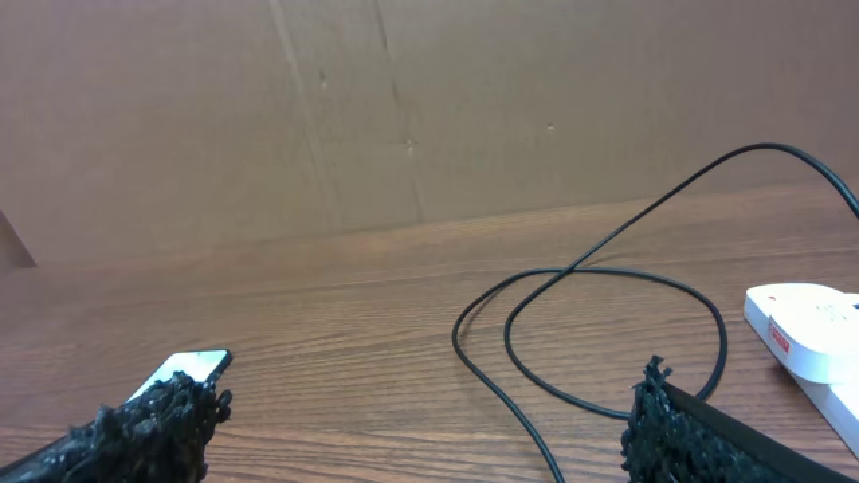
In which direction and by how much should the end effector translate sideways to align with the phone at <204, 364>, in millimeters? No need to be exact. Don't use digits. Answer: left by two hundred twenty-two millimetres
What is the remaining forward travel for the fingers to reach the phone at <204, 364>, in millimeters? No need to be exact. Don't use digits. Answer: two hundred sixty-eight millimetres
